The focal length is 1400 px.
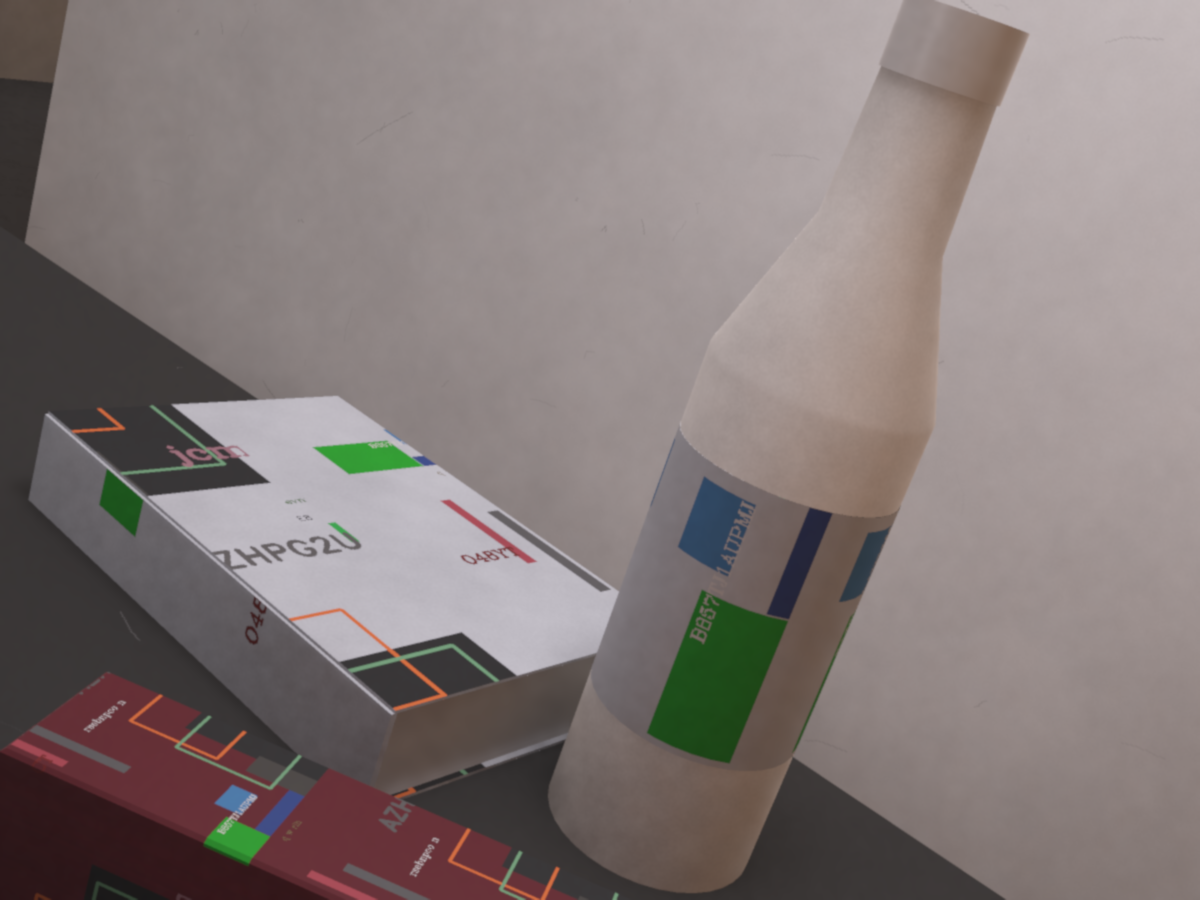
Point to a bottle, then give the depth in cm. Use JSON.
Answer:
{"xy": [783, 483], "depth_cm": 33.1}

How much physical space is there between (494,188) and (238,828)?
0.54 meters

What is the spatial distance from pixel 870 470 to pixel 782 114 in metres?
0.37

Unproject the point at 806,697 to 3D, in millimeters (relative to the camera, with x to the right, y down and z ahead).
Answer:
(53, 64, 361)

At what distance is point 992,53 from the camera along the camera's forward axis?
312mm

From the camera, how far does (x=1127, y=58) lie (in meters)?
0.57

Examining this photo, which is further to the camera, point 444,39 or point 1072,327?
point 444,39

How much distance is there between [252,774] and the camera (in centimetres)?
28.4

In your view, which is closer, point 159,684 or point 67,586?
point 159,684

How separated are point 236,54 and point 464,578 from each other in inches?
22.20

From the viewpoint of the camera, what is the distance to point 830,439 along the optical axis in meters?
0.33

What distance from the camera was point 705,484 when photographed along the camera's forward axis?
0.34 metres

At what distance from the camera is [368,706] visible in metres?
0.35

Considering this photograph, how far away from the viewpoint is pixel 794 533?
335 mm

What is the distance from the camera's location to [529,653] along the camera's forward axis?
0.40 metres

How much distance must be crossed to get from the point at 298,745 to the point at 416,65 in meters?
0.51

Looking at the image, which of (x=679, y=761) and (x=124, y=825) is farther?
(x=679, y=761)

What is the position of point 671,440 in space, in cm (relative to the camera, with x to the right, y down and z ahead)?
(3.7, -0.5, 71.5)
